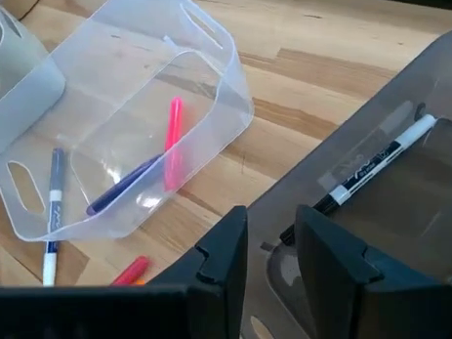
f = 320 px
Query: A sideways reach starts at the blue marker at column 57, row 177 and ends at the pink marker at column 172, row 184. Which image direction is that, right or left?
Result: Right.
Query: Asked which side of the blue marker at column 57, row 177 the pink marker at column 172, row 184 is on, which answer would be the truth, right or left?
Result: Right.
